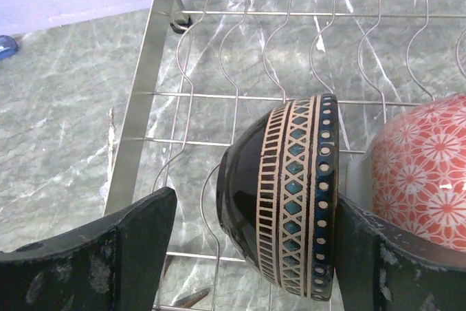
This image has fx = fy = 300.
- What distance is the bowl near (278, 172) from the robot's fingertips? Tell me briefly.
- About 3.2cm straight-line.
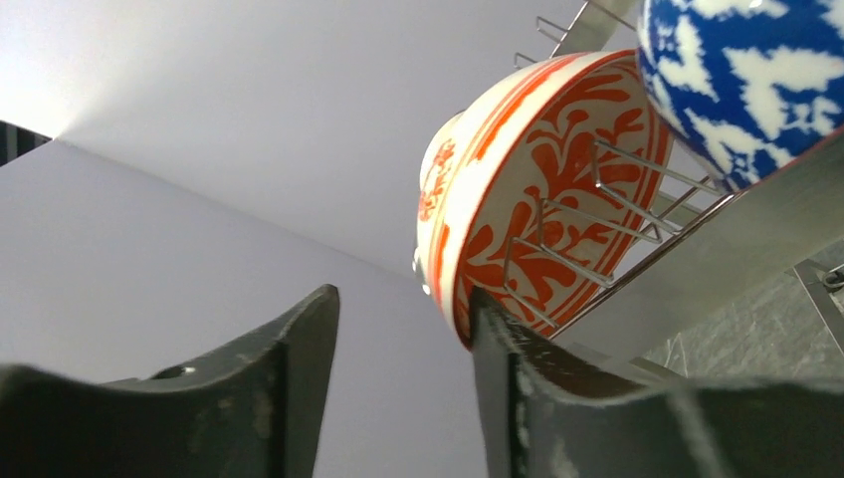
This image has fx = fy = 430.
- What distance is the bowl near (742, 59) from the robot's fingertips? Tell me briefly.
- About 11.0cm straight-line.
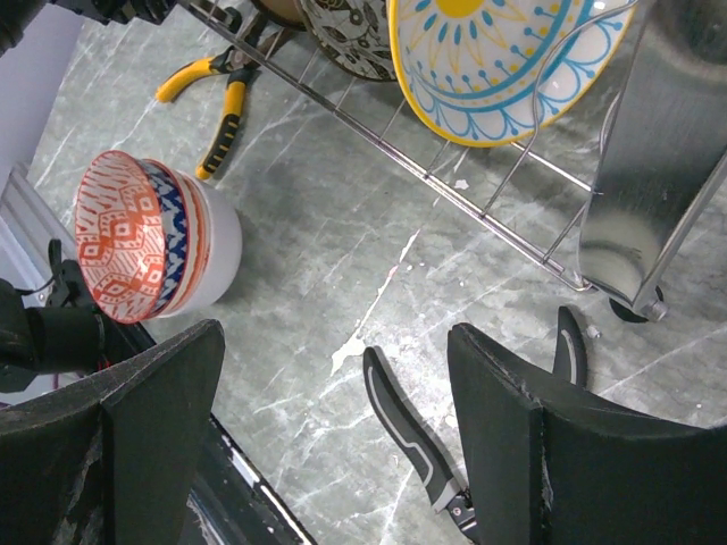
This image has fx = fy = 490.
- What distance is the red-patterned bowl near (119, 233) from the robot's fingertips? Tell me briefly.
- About 29.7cm straight-line.
